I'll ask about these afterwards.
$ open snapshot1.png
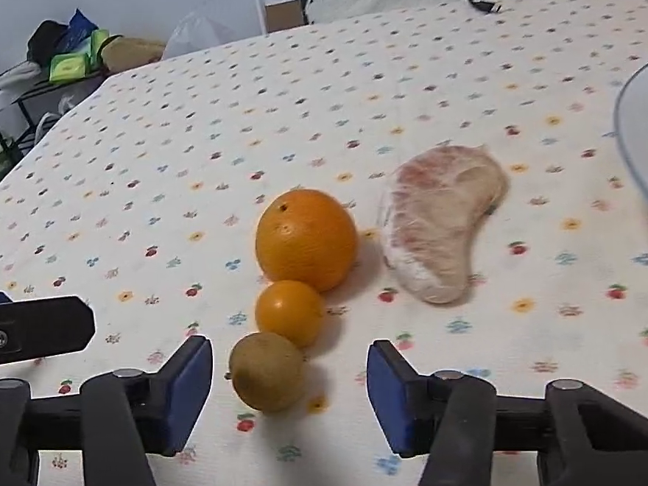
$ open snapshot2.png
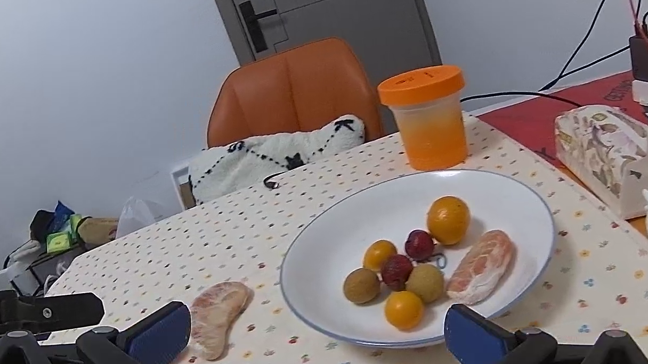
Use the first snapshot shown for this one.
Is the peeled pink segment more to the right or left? right
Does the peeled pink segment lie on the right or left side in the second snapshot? left
